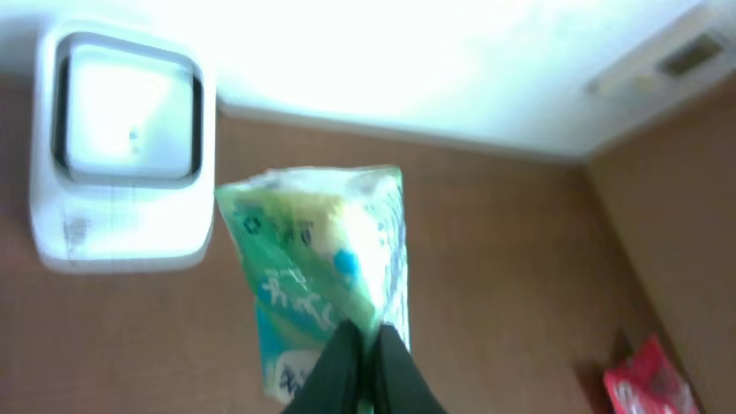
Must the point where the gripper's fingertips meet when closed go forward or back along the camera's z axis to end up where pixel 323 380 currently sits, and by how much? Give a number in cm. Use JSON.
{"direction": "back", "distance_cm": 3.0}

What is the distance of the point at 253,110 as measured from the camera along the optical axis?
1.184 feet

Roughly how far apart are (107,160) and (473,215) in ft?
1.247

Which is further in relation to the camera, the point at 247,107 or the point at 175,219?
the point at 247,107

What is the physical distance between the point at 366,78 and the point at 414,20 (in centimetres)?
7.5

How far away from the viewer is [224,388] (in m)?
0.247

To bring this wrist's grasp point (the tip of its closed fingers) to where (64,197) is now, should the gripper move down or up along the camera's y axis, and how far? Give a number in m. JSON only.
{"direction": "up", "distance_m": 0.039}

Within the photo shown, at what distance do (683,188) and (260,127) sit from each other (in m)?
0.632

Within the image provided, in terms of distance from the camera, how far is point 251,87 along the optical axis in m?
0.343

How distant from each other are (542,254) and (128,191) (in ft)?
1.582

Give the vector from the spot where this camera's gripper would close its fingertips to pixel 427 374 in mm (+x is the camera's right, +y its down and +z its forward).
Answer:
(56, 115, 237)

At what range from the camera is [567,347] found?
44.7 centimetres

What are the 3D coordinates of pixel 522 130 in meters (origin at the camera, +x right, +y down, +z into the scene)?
(0.231, -0.110, 0.544)

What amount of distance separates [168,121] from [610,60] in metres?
0.465

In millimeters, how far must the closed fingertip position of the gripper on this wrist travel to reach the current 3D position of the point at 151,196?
179

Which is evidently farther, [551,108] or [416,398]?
[551,108]

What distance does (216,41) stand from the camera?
0.289 meters

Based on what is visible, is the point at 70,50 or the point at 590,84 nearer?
the point at 70,50

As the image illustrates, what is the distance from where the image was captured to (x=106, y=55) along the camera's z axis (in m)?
0.217

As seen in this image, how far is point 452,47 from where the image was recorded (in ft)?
1.165

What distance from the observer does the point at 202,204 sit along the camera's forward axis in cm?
23.2

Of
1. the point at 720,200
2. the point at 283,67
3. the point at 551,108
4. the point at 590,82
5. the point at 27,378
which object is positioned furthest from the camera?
the point at 720,200

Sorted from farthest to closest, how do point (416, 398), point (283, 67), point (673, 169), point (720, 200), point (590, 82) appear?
point (673, 169) → point (720, 200) → point (590, 82) → point (283, 67) → point (416, 398)

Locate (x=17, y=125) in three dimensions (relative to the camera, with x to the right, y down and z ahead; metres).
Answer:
(-0.236, -0.054, 0.251)

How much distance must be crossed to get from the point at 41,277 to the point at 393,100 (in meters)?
0.335

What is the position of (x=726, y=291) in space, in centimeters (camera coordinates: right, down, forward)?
(52.1, 12.3, 53.4)

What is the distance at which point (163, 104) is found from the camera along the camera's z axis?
230 mm
